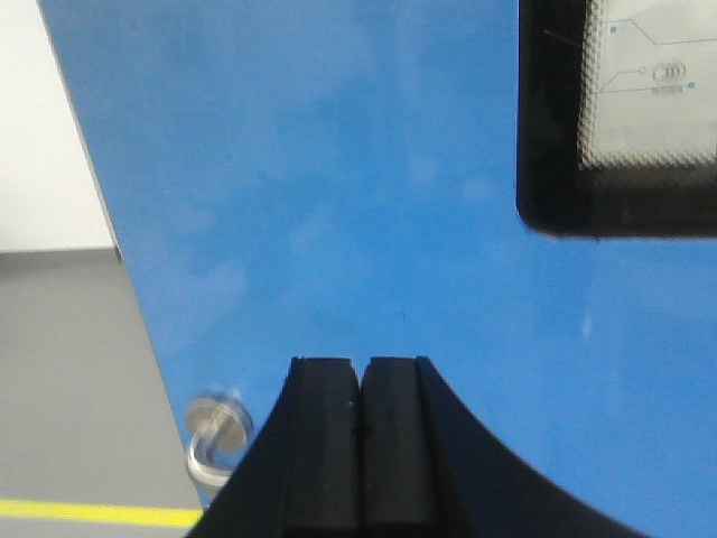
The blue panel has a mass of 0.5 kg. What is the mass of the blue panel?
0.5 kg
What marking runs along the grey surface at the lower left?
A yellow stripe
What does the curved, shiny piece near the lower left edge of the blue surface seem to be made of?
It seems to be made of metal.
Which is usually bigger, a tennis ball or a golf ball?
A tennis ball is usually bigger than a golf ball.
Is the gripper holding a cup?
No, the gripper isn't holding a cup.
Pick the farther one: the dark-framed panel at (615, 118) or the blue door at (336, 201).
the blue door
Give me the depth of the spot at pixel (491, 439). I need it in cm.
8.1 cm
